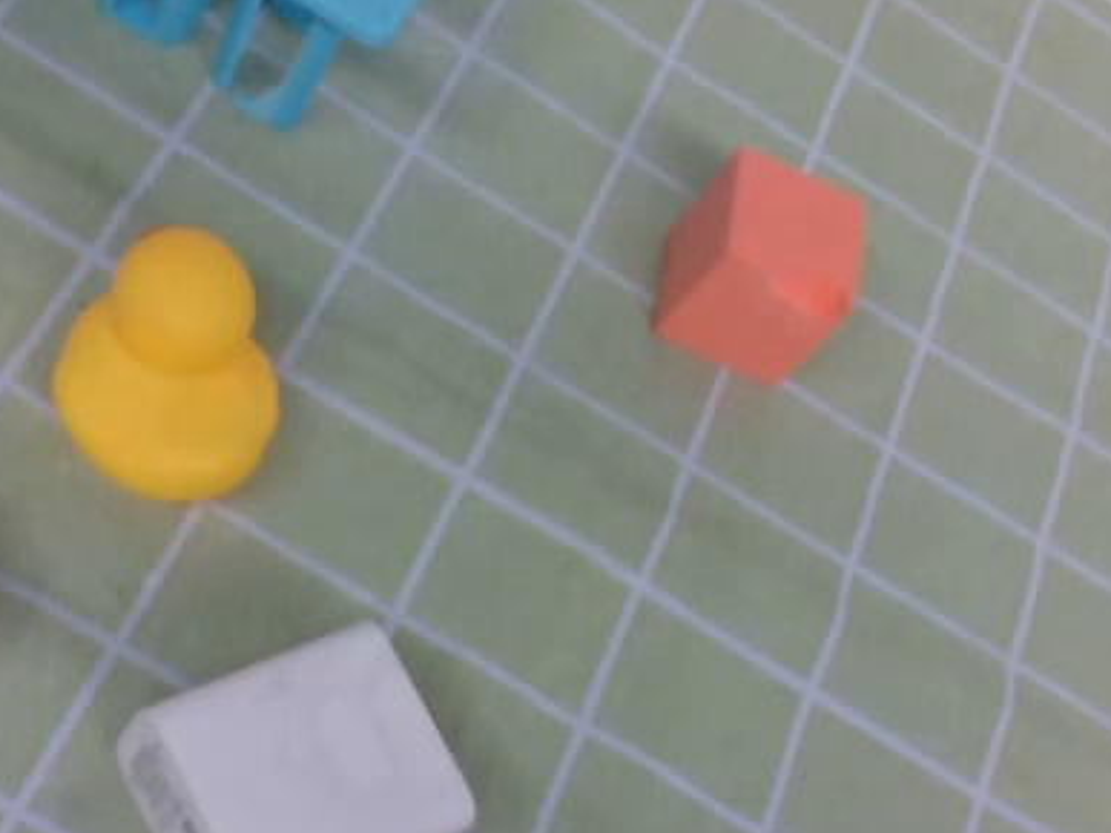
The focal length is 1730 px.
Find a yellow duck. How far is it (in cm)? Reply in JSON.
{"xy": [167, 389], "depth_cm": 35.0}
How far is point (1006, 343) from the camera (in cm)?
48.6
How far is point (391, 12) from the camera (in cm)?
37.9
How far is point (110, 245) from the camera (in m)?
0.388
